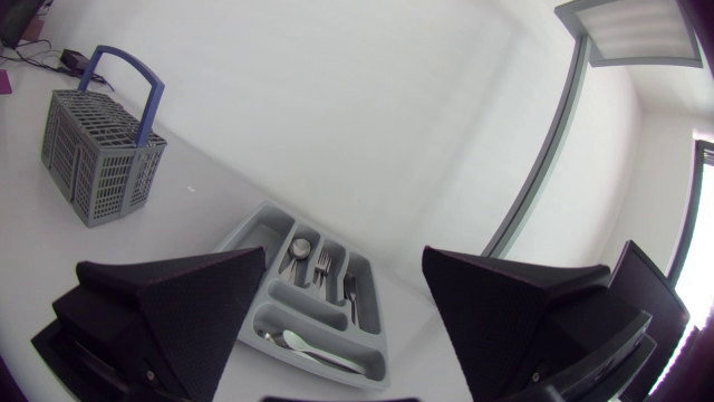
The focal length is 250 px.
Point (412,361) or point (461,194), which one's closer?
(A) point (412,361) (B) point (461,194)
Answer: A
I'd like the distance from the camera to point (530,299).
(A) 42 mm (B) 61 mm
Answer: A
So which is further, point (481,187) or point (349,393)?
(A) point (481,187) (B) point (349,393)
Answer: A
